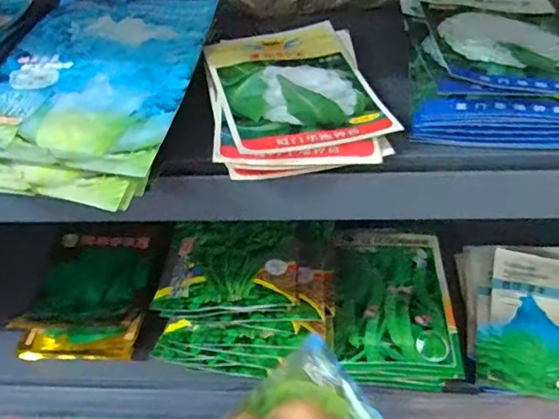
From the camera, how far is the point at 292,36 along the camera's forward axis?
0.355m

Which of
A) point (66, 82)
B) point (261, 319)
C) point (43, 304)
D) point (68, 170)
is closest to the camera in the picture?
point (68, 170)

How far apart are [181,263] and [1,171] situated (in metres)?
0.251

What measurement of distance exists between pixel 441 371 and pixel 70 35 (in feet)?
1.376

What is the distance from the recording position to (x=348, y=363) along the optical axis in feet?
1.597

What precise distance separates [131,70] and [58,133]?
7.3 cm

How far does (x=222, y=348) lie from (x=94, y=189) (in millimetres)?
266

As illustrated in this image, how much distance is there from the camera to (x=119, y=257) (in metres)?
0.635

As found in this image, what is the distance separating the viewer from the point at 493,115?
0.273 m

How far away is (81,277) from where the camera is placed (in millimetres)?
615

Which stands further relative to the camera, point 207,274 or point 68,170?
point 207,274

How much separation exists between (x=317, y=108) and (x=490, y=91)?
9.2cm

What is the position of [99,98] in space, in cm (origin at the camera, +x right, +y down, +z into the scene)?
(-10.5, -6.5, 30.3)

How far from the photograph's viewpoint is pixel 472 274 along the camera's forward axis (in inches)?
22.92

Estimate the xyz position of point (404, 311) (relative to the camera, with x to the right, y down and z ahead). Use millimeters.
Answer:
(126, 104, 519)

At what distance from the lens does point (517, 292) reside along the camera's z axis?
546mm

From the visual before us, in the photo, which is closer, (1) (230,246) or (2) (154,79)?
(2) (154,79)

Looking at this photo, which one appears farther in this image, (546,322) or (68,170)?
(546,322)

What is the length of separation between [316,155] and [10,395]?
1.559 ft

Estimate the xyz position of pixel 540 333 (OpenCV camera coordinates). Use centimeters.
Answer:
(26.4, 12.5, 51.7)

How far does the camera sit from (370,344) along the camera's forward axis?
49.9cm

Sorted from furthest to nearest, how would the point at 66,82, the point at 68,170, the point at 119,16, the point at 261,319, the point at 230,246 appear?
1. the point at 230,246
2. the point at 261,319
3. the point at 119,16
4. the point at 66,82
5. the point at 68,170

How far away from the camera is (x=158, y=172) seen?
0.285 m
